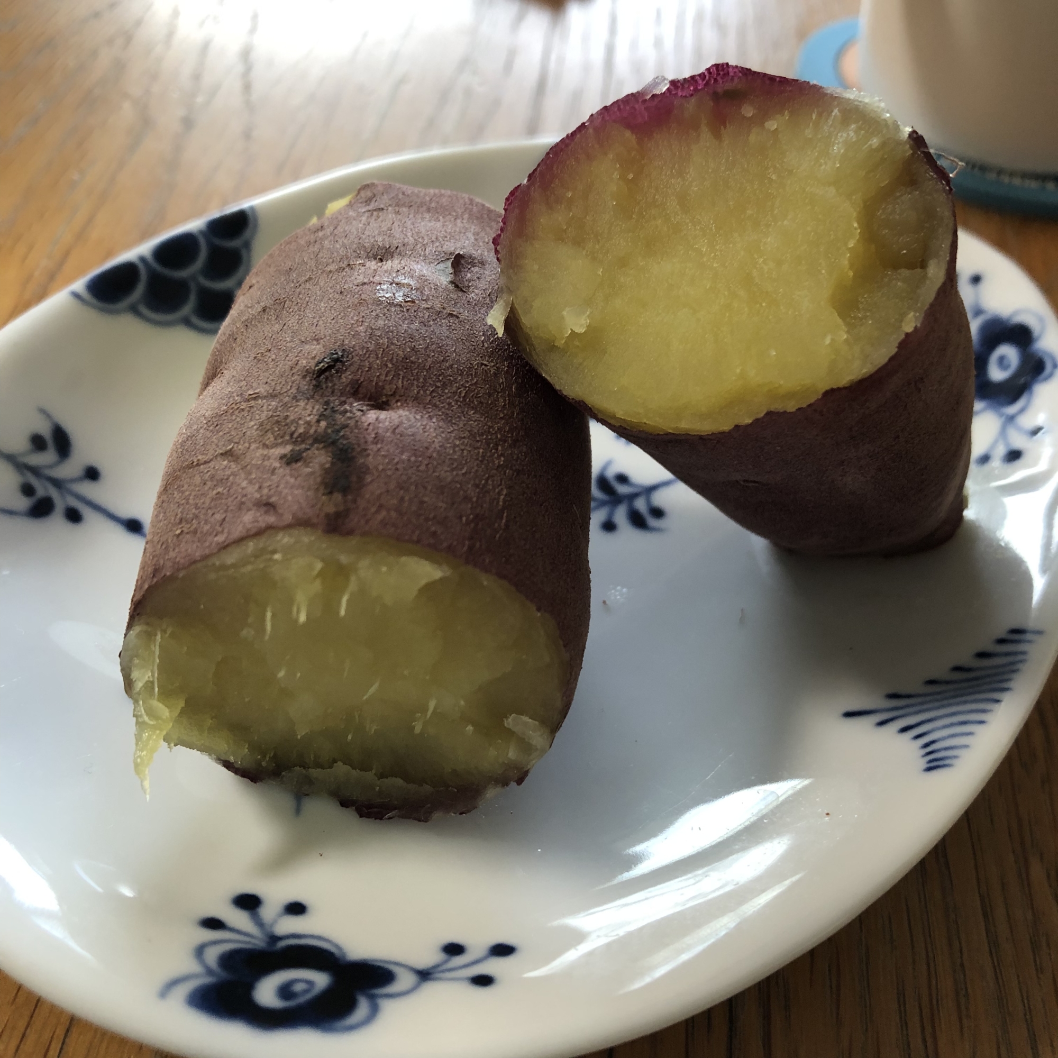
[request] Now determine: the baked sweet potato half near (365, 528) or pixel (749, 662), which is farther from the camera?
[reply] Pixel (749, 662).
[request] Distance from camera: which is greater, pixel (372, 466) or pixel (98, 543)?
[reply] Pixel (98, 543).
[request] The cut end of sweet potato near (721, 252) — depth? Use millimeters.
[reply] 172 millimeters.
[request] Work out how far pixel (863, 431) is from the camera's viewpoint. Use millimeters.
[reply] 181 millimeters.
